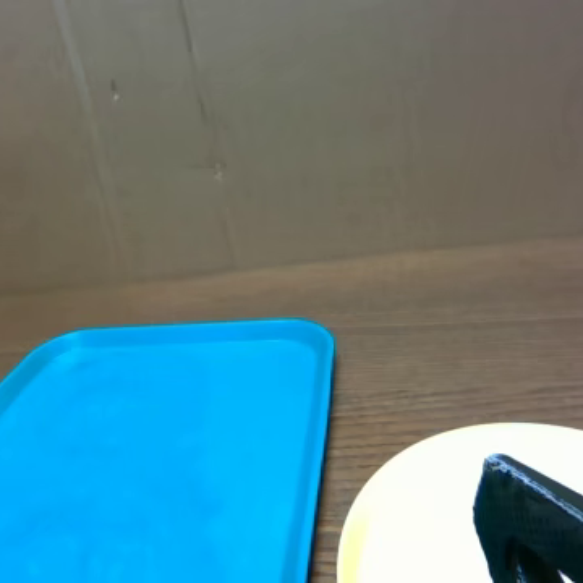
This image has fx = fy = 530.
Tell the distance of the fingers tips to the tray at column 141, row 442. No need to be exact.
about 31 cm
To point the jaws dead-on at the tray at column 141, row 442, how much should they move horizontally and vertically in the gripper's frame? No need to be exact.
6 cm to the left, then 19 cm down
